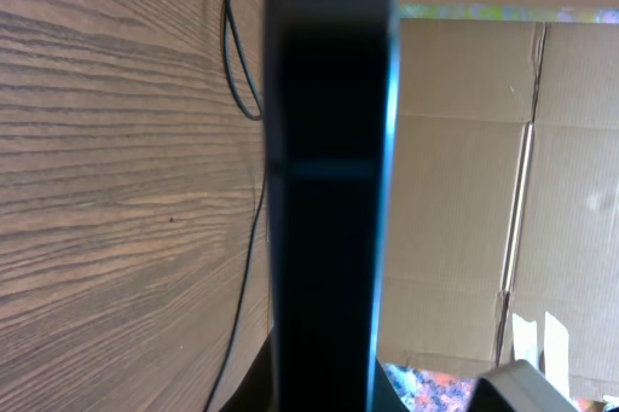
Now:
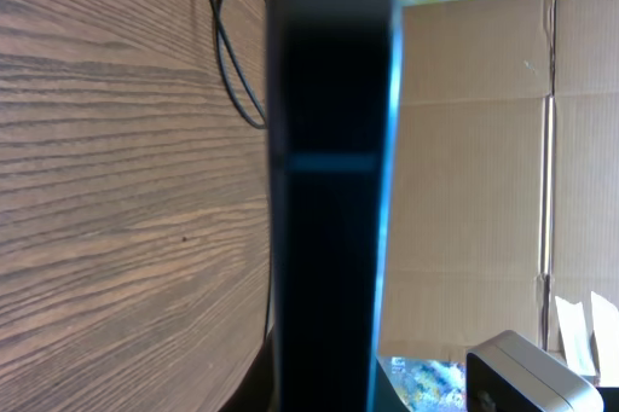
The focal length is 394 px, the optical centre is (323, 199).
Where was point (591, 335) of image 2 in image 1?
[541, 353]
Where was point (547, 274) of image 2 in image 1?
[507, 292]
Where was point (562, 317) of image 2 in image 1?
[517, 333]
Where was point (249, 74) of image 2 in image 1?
[250, 65]
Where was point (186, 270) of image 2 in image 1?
[170, 250]
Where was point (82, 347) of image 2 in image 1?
[65, 315]
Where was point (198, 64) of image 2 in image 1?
[204, 49]
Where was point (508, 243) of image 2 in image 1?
[475, 258]
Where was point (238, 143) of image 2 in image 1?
[232, 131]
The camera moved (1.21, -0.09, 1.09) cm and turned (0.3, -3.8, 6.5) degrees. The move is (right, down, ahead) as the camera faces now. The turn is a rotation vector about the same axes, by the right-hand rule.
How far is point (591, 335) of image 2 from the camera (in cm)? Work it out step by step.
In image 1: (541, 353)
Lens distortion: small
With the camera's turn undone = (541, 353) rotated by (-0.3, 3.8, -6.5) degrees = (594, 334)
Disparity in x = 594 - 591 = 3 px, too small to triangulate
Estimated depth ≈ 85.2 cm
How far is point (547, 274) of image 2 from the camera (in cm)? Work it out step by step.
In image 1: (507, 292)
Lens distortion: small
With the camera's turn undone = (507, 292) rotated by (-0.3, 3.8, -6.5) degrees = (550, 274)
Disparity in x = 550 - 547 = 3 px, too small to triangulate
Estimated depth ≈ 86.2 cm
